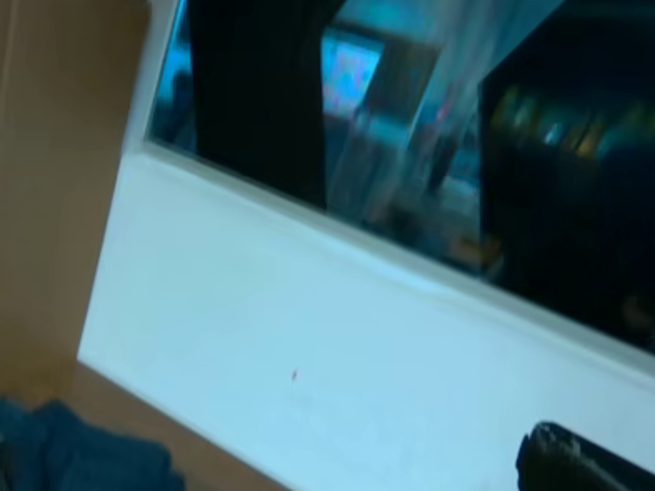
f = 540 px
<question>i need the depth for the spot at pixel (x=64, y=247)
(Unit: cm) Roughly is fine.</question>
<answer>72 cm.</answer>
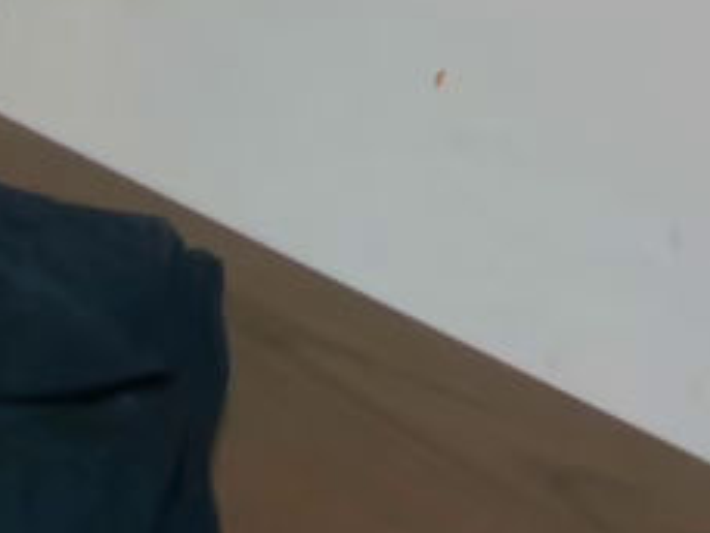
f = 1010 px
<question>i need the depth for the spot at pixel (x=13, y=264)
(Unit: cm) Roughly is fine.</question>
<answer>51 cm.</answer>
